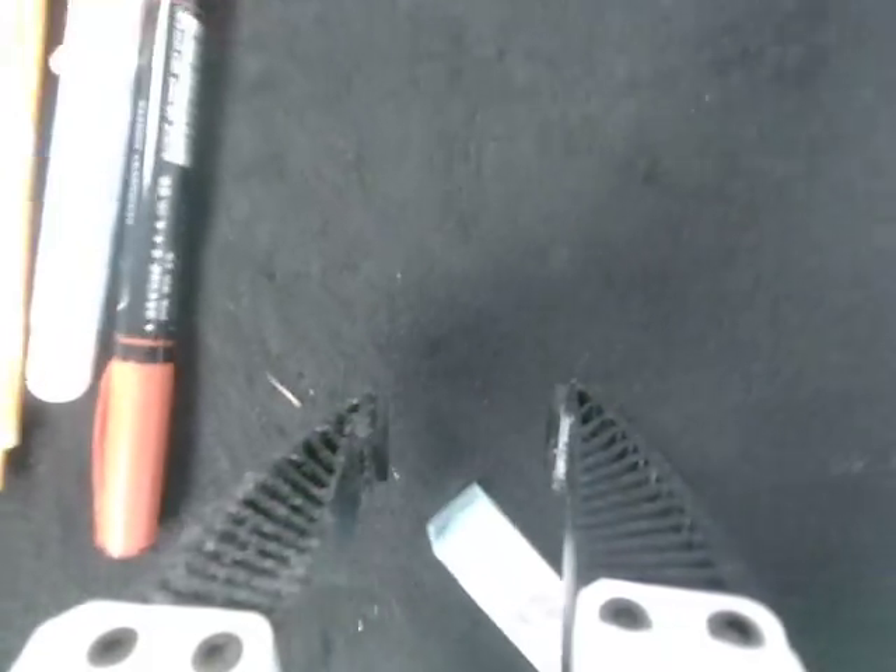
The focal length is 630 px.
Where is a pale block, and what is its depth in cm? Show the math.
Position in the image: (483, 553)
Edges: (480, 607), (539, 555)
Span in pixels = sqrt((539 - 480)**2 + (607 - 555)**2) = 79 px
True span ~ 1.8 cm
Depth = focal length * true span / span in pixels = 630 * 1.8 / 79 = 14.4 cm
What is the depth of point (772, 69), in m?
0.143
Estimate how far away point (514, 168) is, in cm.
14.1
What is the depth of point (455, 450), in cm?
14.6
